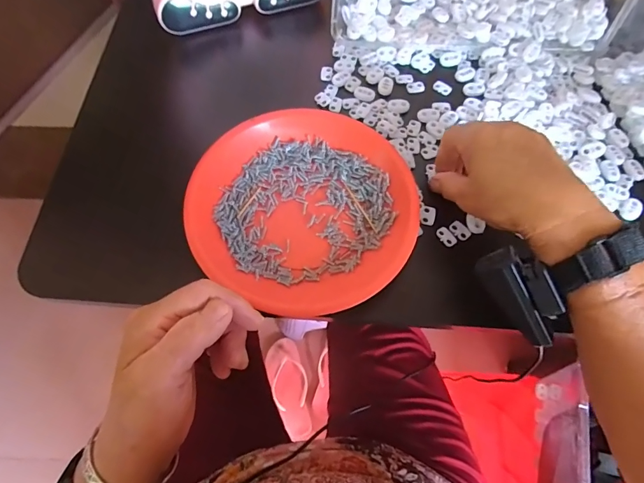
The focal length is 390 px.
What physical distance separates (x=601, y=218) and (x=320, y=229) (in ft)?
0.662

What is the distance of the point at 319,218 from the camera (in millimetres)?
354

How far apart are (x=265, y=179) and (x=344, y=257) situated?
106mm

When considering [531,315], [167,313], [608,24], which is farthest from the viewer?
[608,24]

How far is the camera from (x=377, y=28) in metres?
0.432

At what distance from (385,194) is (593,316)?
0.177 m

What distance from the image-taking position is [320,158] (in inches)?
14.85

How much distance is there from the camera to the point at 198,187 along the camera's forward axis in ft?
1.126

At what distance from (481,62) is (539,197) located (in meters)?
0.237

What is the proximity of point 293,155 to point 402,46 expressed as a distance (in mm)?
187

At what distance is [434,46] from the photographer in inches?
17.43

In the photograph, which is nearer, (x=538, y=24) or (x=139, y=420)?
(x=139, y=420)

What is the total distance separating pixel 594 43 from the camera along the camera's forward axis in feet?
1.415

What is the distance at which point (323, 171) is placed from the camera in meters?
0.374

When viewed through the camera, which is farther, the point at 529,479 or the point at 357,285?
the point at 529,479

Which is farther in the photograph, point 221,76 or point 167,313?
point 221,76

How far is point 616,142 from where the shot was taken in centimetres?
39.5

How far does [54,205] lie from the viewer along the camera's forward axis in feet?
1.180

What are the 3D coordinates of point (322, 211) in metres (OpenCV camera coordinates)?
(0.000, -0.028, 0.358)

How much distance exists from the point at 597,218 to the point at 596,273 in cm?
3.5

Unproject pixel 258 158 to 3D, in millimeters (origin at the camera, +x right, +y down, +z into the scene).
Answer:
(-61, -80, 372)

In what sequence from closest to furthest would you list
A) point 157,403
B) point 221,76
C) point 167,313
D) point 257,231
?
1. point 157,403
2. point 167,313
3. point 257,231
4. point 221,76

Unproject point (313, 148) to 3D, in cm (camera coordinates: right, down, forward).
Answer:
(-0.9, -9.0, 37.9)
